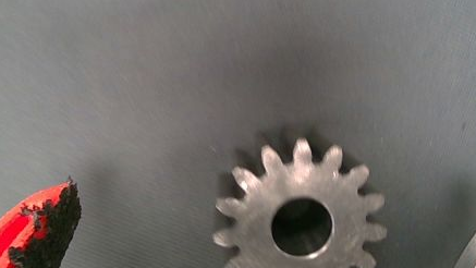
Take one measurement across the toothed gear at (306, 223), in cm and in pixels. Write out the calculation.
Actual size: about 4.1 cm
Endpoints: (224, 229), (366, 219)
Apparent size = sqrt((366 - 224)^2 + (229 - 219)^2) = 142 px
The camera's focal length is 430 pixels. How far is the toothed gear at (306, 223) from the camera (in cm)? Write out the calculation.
Distance from the camera = focal length * actual size / apparent size = 430 * 4.1 / 142 = 12.4 cm
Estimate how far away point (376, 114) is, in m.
0.128
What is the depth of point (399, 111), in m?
0.128
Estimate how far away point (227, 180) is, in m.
0.126
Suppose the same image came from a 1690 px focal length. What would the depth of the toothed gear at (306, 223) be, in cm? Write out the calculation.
Distance from the camera = focal length * actual size / apparent size = 1690 * 4.1 / 142 = 48.8 cm
